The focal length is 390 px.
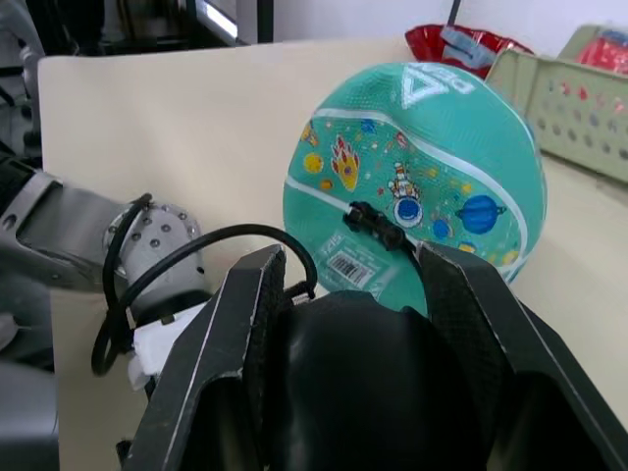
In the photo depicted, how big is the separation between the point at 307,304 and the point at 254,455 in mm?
32

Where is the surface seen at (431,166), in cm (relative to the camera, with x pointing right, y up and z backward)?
(6.5, 3.7, -21.2)

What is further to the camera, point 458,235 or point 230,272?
point 458,235

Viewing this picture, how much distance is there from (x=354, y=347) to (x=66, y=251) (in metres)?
0.216

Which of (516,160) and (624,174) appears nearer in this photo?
(516,160)

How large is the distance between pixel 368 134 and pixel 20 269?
0.231m

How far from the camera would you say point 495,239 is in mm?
203

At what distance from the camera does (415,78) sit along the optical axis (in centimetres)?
22.2

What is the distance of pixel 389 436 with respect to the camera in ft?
0.201

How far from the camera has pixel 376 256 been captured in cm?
24.5

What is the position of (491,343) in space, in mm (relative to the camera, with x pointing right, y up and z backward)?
(29, -18, -62)

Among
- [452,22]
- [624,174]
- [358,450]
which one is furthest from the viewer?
[452,22]

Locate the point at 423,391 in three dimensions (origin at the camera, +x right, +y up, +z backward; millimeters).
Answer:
(19, -27, -66)

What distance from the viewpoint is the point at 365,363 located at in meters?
0.069

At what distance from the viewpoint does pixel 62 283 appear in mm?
245

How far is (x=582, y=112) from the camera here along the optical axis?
42.1 centimetres

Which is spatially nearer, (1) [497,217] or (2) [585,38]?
(1) [497,217]

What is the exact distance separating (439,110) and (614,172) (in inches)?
13.43

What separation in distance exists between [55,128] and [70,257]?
0.305 m

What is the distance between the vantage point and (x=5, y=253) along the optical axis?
21.6 cm

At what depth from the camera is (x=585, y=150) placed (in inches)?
17.13

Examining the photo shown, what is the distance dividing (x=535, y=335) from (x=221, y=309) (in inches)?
2.06

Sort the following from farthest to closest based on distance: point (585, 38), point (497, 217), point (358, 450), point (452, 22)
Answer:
point (452, 22) → point (585, 38) → point (497, 217) → point (358, 450)
